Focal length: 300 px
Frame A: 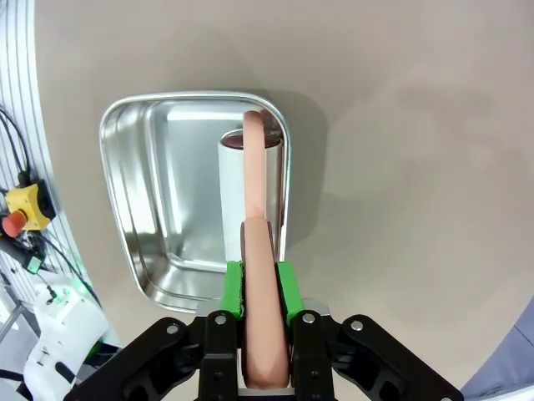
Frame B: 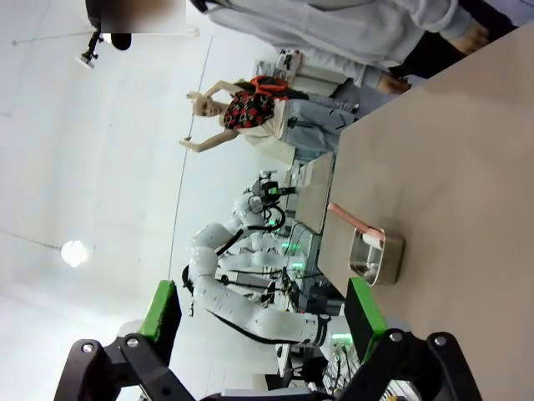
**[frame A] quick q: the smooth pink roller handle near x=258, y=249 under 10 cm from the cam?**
no

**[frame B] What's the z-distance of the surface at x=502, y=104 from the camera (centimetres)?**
approx. 34.7 cm

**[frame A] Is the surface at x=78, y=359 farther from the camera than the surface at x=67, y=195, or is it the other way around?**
the surface at x=78, y=359

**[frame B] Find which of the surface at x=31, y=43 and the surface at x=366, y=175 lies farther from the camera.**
the surface at x=31, y=43

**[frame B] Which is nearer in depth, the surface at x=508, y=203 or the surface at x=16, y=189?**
the surface at x=508, y=203

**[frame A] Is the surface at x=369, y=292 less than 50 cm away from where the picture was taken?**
yes

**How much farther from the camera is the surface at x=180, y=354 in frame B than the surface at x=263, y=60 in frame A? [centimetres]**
333.6 cm

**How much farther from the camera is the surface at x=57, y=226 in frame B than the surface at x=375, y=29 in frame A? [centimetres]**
377.2 cm

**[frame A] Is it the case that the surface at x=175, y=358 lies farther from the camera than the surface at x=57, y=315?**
no

